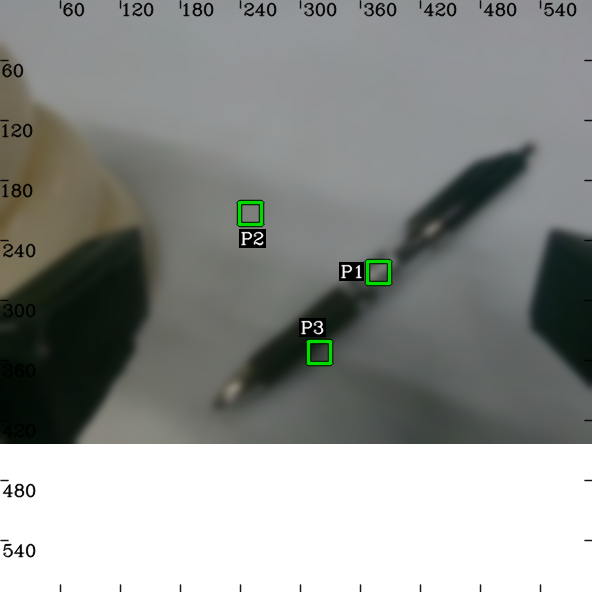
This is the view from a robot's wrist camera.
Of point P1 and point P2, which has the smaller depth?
point P1
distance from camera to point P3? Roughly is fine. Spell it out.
thirteen centimetres
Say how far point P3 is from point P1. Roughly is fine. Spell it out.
three centimetres
